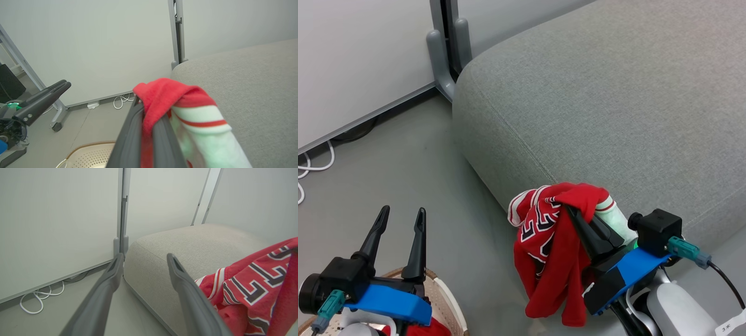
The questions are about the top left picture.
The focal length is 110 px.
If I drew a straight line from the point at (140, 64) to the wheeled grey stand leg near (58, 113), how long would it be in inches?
28.8 inches
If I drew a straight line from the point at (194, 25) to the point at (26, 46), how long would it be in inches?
40.1 inches
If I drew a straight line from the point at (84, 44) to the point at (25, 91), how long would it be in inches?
68.9 inches
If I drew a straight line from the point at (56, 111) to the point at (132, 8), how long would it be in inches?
43.1 inches
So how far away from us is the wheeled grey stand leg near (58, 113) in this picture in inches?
33.7 inches
